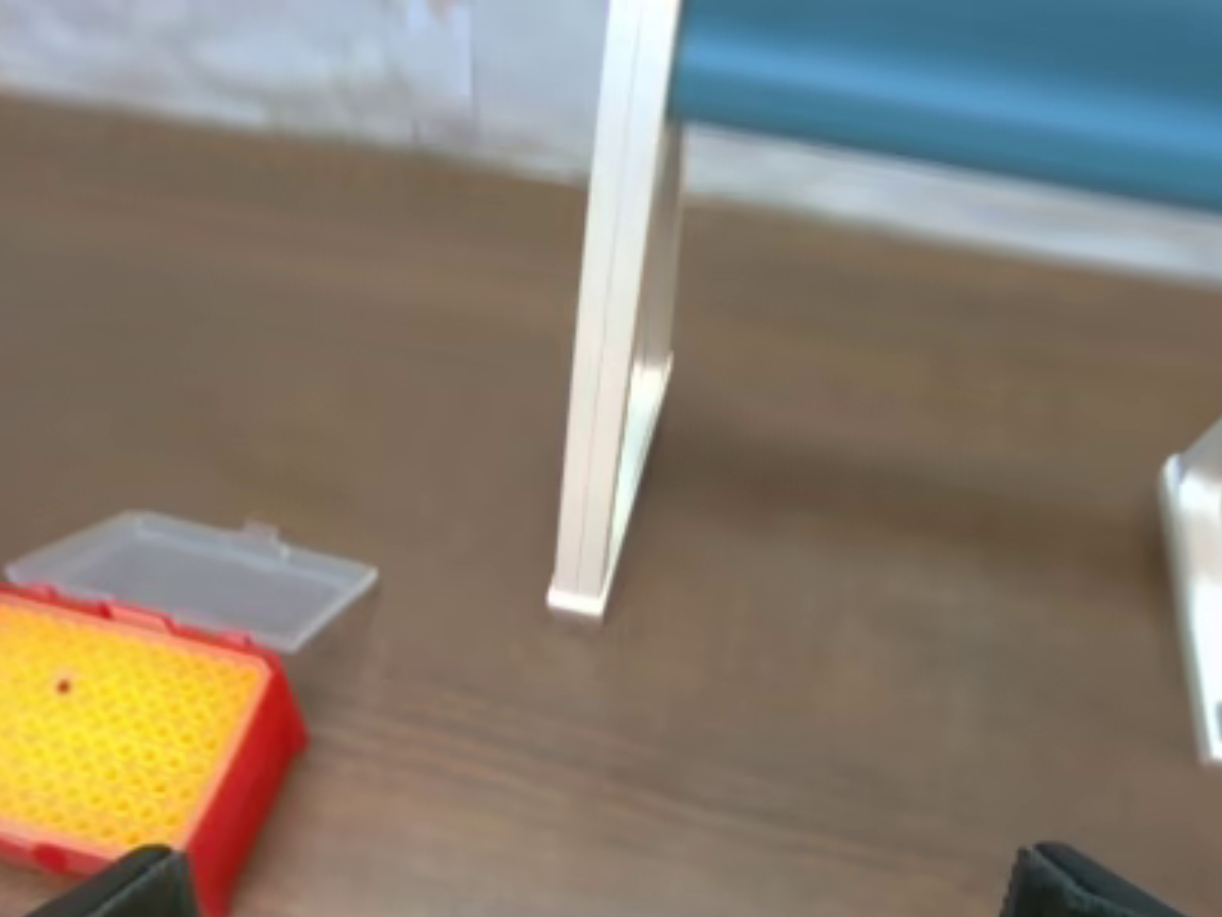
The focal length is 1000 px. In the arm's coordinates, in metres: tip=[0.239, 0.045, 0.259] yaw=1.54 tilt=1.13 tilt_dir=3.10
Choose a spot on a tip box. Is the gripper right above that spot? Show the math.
Tip box: pixel (86, 729)
Going straight down, the gripper lands: below the picture
Error right in the picture ≈ -0.173 m
Error up in the picture ≈ 0.117 m
Picture right, in the arm's axes = (cos(yaw), sin(yaw)) = (cos(1.54), sin(1.54)) = (0.031, 1.000)
Picture up, in the arm's axes = (-sin(yaw), cos(yaw)) = (-1.000, 0.031)
Move = error right × picture right + error up × picture up = -0.173 × (0.031, 1.000) + 0.117 × (-1.000, 0.031) = (-0.122, -0.169) m
New position = tip + move = (0.239, 0.045) + (-0.122, -0.169) = (0.117, -0.124) m
Length of the move = √((-0.122)² + (-0.169)²) = 0.208 m
Lined up (within 0.02 m)? 0.208 ≥ 0.02, so no
